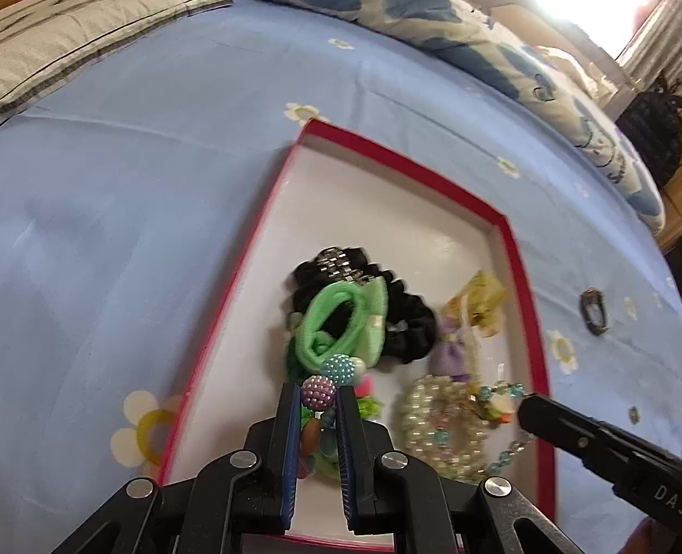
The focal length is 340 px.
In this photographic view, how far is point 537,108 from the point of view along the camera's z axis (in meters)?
0.716

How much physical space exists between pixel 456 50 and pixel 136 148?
775 millimetres

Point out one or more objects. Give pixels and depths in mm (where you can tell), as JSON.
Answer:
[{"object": "black scrunchie", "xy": [409, 326], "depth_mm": 190}, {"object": "pearl bracelet", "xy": [434, 432]}, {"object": "green hair tie", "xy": [332, 326]}, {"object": "colourful bead bracelet", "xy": [320, 391]}, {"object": "red-rimmed white tray", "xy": [510, 244], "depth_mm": 289}]

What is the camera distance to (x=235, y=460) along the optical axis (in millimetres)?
71

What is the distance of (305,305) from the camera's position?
16.9 cm

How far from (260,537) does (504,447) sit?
15.9 centimetres

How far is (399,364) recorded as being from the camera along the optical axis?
0.186 m

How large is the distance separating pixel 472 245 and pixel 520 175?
26.2 centimetres

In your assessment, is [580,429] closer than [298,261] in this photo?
Yes

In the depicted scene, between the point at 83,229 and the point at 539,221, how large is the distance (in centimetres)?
48.4

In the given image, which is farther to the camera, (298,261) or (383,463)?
(298,261)

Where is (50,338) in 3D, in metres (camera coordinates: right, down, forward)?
(-0.138, 0.026, 0.116)

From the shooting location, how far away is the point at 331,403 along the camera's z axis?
116 mm

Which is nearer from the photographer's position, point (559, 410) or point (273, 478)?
point (273, 478)

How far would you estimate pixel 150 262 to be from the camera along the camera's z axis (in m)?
0.163

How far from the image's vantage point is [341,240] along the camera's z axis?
22.9cm

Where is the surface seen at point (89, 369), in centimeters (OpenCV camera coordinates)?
(-11.3, 3.9, 11.8)

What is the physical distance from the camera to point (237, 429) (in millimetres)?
132
